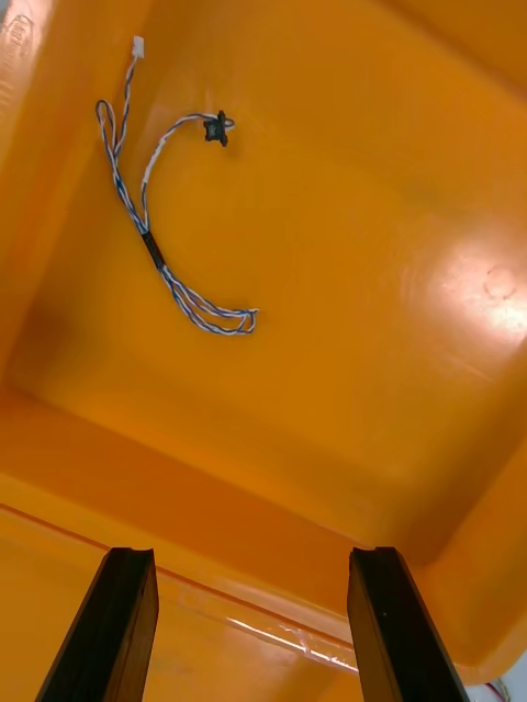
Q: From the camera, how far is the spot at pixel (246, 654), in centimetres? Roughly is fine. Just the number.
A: 31
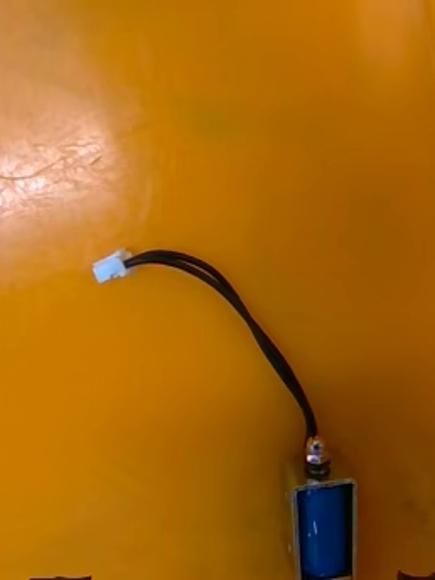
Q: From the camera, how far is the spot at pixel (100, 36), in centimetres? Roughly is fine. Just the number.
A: 15
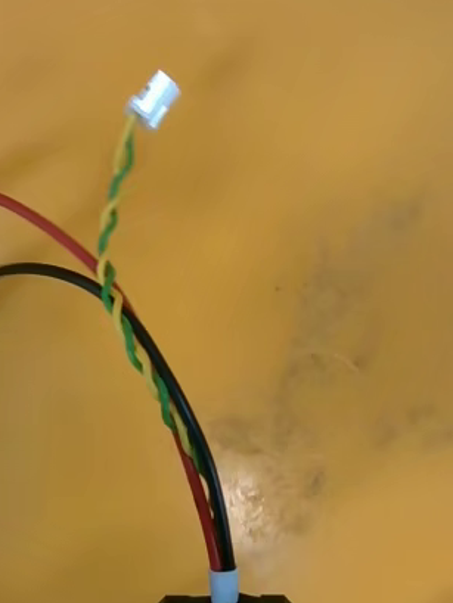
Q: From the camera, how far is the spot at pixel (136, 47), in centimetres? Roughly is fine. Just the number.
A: 11
